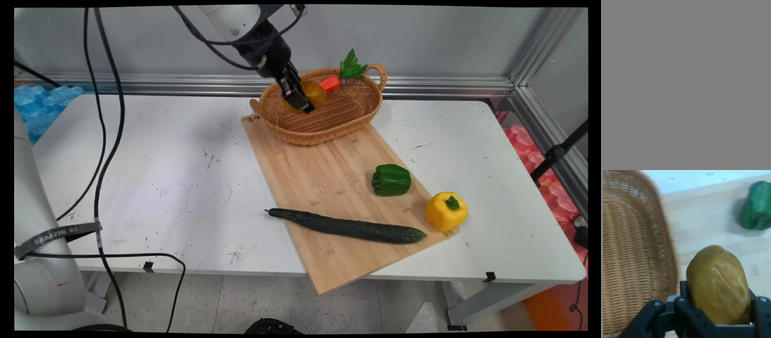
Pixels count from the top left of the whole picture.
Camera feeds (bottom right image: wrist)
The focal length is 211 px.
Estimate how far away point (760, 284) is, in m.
0.393
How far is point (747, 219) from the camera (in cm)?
40.1
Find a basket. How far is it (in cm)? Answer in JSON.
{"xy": [617, 257], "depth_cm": 39.4}
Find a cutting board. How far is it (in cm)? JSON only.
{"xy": [705, 222], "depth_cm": 42.8}
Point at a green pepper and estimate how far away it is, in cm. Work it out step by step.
Pixel: (761, 205)
Edge pixels: (758, 230), (765, 181)
Apparent size = √((765 - 758)² + (230 - 181)²) = 49 px
True size ≈ 9.0 cm
Distance from the camera = focal length × true size / apparent size = 211 × 9.0 / 49 = 38.8 cm
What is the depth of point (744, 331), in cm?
10.8
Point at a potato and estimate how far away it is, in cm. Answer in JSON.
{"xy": [719, 282], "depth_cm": 13.9}
